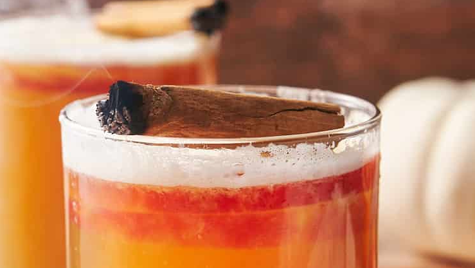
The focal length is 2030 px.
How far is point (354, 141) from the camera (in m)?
0.52
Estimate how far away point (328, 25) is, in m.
1.04
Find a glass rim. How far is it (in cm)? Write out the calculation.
Position in the image: (238, 139)
Edge pixels: (63, 127), (380, 113)
Size in the image = √((380 − 63)² + (127 − 113)²) = 317 px
Real size ≈ 8.2 cm
Distance from the camera = focal length × real size ÷ size in the image = 2030 × 8.2 ÷ 317 = 52.5 cm
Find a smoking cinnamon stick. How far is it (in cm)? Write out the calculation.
Position in the image: (209, 112)
Edge pixels: (96, 107), (344, 119)
Size in the image = √((344 − 96)² + (119 − 107)²) = 248 px
Real size ≈ 6.4 cm
Distance from the camera = focal length × real size ÷ size in the image = 2030 × 6.4 ÷ 248 = 52.4 cm
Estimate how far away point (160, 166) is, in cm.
51.4
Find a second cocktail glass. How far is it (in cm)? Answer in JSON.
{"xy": [34, 129], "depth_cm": 67.0}
